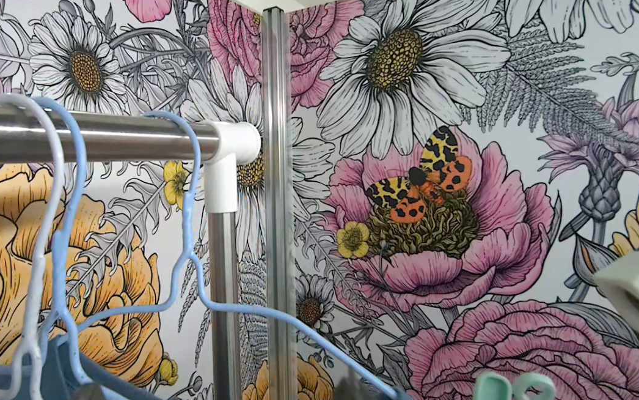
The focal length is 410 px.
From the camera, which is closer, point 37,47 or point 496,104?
point 37,47

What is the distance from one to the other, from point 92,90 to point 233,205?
10.36 inches

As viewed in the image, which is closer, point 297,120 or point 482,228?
point 482,228

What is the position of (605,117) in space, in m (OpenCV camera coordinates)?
(0.345, -0.101, 0.607)

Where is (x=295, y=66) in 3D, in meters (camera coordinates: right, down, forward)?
(-0.048, -0.229, 0.749)

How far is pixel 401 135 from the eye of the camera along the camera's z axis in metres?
0.695

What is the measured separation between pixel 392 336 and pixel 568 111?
0.394m

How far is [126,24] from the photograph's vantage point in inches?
17.85

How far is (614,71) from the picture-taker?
1.964 ft

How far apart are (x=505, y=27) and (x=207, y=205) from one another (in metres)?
0.538

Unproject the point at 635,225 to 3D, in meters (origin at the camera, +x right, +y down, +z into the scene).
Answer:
(0.371, 0.025, 0.608)

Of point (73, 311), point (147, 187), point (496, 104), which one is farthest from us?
point (496, 104)

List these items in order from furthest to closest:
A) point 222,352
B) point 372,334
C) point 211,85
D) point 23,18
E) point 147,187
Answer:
point 372,334 > point 211,85 > point 147,187 > point 23,18 > point 222,352

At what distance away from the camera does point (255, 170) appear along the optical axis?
0.727 metres

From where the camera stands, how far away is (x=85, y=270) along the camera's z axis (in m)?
0.408

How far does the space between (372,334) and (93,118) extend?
65.6 centimetres

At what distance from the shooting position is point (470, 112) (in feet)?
2.160

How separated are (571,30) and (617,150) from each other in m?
0.153

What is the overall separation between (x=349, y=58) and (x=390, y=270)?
337mm

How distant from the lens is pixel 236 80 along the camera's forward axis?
0.663 metres

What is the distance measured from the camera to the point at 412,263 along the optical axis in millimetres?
710

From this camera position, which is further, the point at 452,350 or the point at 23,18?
the point at 452,350

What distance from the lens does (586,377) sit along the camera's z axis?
641 mm
